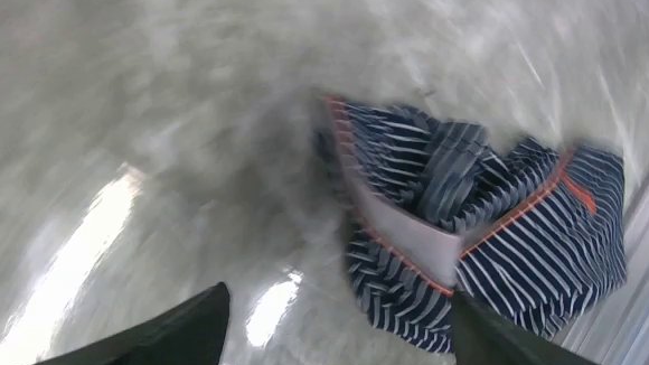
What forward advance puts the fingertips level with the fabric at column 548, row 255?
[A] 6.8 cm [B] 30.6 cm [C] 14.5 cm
[A] 6.8 cm
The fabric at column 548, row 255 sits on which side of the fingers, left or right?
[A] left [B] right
[B] right
